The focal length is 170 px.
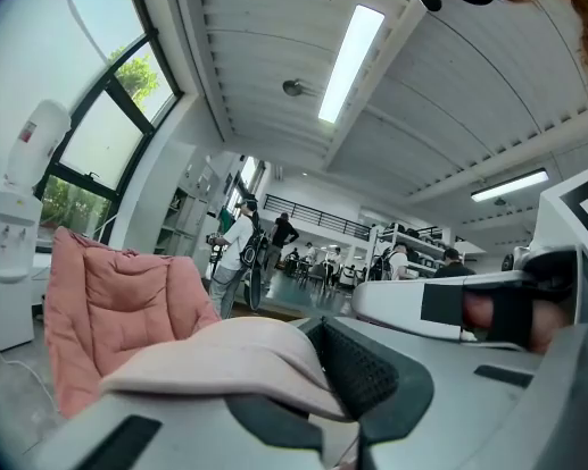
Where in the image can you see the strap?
[225,358]

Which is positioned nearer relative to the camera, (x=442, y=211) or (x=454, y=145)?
(x=454, y=145)

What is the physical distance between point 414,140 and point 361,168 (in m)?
1.171

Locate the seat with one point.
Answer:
[106, 310]

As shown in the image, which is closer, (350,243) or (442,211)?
(442,211)

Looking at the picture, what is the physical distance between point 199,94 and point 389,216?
490.0 cm

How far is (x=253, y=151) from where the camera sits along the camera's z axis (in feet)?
9.972

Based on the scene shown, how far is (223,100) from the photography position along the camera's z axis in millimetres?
2201

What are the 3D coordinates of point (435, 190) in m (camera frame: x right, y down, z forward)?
(2.532, -0.832, 2.454)

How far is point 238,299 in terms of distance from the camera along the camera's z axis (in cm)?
260.5

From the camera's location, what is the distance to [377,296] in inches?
3.79

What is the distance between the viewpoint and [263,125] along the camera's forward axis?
259.1cm

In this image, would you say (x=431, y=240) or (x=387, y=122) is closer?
(x=387, y=122)

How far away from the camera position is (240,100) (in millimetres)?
2147

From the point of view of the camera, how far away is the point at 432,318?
0.064 metres

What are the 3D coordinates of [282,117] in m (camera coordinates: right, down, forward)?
(-0.213, -1.758, 2.305)

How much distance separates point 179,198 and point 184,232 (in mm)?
392

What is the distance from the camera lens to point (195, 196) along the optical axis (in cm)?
195.0

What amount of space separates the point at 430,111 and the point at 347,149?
1.387 m
